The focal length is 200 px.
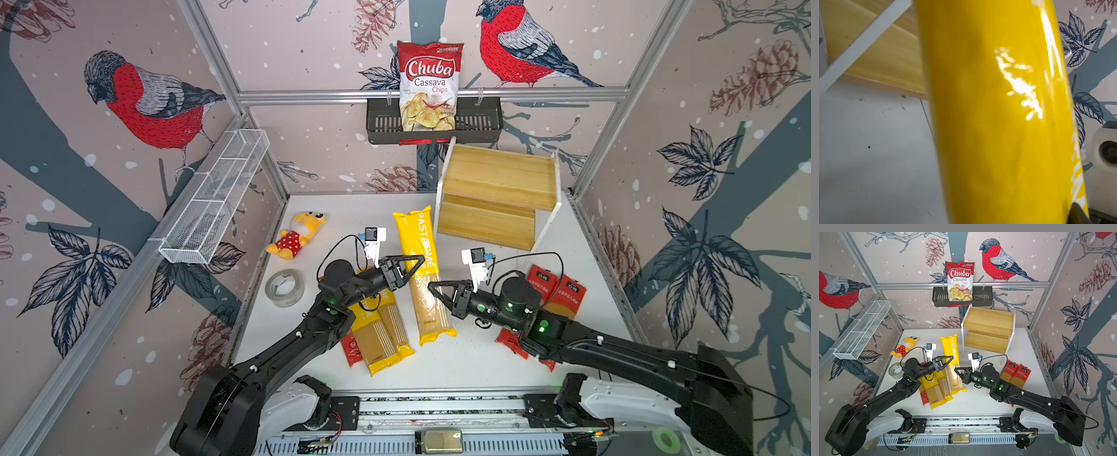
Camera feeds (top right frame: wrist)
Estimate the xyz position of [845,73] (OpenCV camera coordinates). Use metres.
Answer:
(-0.111, -0.035, 0.228)

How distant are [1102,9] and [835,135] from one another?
2.455ft

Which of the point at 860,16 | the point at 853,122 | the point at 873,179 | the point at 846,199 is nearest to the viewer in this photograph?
the point at 860,16

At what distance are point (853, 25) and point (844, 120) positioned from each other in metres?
0.18

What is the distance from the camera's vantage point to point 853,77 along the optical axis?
23.5 centimetres

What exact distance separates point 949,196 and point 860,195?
324 mm

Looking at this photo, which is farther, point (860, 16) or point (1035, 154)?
point (860, 16)

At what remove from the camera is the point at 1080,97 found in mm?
637

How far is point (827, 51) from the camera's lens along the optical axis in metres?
0.23

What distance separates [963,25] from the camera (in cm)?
5.3

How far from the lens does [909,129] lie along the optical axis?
0.49 meters

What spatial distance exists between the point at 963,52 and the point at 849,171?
357 mm

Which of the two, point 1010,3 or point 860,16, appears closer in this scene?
point 1010,3

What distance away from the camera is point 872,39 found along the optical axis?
19.9 centimetres

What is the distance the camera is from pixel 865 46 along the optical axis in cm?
20.3

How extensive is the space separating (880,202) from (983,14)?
36.8 centimetres

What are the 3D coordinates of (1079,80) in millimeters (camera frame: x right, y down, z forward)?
(383, -102, 632)

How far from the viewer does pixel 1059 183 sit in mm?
71

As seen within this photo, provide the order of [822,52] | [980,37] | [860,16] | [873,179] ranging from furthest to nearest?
[873,179] → [860,16] → [822,52] → [980,37]

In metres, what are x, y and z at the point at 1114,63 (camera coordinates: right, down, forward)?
(0.478, -0.149, 0.567)

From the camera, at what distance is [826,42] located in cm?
23.0

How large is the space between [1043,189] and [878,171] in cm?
36.6
